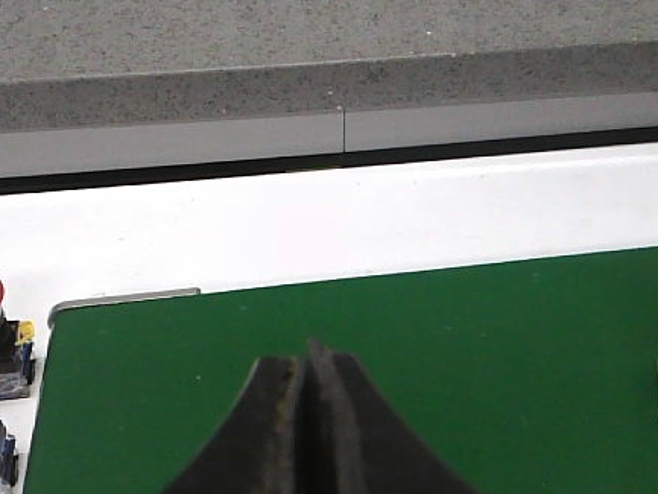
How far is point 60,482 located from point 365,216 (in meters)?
0.294

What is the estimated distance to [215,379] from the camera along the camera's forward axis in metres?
0.355

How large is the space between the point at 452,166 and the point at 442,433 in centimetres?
29.5

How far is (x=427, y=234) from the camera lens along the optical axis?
0.528 meters

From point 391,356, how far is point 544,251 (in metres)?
0.198

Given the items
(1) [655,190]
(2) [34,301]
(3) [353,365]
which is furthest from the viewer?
(1) [655,190]

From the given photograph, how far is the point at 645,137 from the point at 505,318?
0.308 meters

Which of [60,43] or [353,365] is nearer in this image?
[353,365]

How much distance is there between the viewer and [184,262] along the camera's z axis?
0.508m

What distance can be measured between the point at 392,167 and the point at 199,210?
0.154 meters

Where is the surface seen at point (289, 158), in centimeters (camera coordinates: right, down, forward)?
(-3.1, -6.9, 58.3)

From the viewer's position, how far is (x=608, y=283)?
15.69 inches

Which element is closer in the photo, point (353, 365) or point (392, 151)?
point (353, 365)

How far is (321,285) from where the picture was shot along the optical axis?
399 millimetres

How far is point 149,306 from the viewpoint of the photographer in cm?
38.8

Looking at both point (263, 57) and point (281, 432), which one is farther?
point (263, 57)

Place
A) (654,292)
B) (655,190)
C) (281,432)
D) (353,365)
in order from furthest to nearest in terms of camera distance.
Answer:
(655,190), (654,292), (353,365), (281,432)

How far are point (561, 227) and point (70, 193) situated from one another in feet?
1.189

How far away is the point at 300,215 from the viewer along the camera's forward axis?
0.543 meters

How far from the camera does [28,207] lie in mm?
550

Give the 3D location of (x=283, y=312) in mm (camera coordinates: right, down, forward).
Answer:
(-24, 34, 385)

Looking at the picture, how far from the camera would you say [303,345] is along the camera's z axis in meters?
0.370

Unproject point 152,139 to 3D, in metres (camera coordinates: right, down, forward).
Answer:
(-0.132, -0.081, 0.551)
